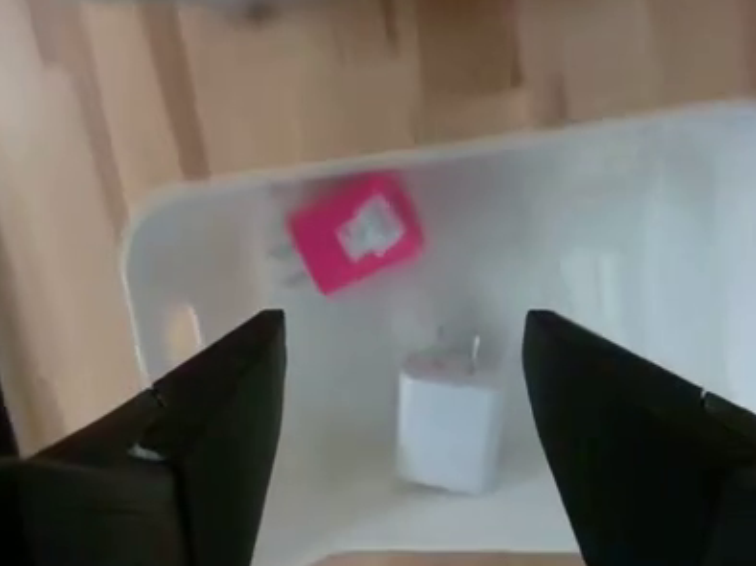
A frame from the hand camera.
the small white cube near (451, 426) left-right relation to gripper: right
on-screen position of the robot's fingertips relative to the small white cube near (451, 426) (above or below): above
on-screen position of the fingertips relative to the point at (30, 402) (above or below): above
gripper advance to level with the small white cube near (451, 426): 9 cm
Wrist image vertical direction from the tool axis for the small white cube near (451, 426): down
